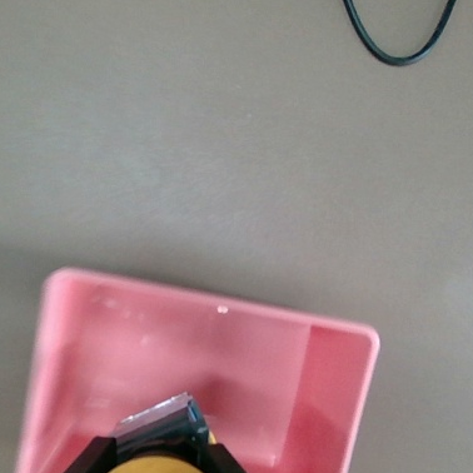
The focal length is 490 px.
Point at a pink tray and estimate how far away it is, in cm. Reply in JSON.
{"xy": [275, 378], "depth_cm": 28.2}
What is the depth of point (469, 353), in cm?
28.8
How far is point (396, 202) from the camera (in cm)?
27.4
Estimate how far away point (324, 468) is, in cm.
24.0
